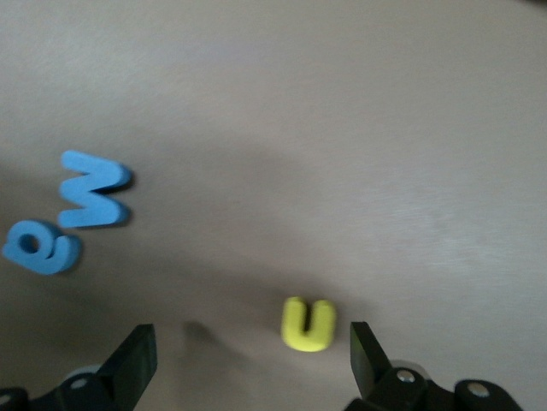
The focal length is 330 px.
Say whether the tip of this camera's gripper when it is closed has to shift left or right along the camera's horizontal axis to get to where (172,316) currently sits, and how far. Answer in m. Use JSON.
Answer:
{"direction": "left", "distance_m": 0.043}

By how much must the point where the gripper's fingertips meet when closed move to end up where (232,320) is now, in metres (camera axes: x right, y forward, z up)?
(-0.012, 0.006, 0.001)

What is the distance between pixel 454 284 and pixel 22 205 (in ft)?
0.744

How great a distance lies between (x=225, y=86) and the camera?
0.165 meters

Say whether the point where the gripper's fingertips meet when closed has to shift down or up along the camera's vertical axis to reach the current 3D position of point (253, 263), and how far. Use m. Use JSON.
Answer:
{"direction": "up", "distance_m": 0.031}

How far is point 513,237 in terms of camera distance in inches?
6.32

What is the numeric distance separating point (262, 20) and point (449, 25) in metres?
0.091

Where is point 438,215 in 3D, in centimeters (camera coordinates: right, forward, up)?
(8.0, 16.2, -0.4)

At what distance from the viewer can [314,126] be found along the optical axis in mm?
163

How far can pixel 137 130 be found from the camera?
16.9cm

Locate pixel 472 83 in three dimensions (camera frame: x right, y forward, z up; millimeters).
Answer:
(95, 158, 60)

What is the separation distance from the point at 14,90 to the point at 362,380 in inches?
8.57

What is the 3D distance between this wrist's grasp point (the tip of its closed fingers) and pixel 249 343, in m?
0.013

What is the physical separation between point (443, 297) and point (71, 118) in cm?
21.0

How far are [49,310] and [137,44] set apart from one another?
0.482 feet

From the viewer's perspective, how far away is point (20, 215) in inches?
6.86

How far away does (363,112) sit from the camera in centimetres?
16.2

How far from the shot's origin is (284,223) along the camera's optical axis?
16.6 centimetres

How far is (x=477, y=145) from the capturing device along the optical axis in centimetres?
16.0

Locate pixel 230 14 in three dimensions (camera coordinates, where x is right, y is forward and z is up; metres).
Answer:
(-0.022, 0.163, 0.096)

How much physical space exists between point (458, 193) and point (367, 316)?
0.247 feet

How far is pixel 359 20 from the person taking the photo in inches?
6.30
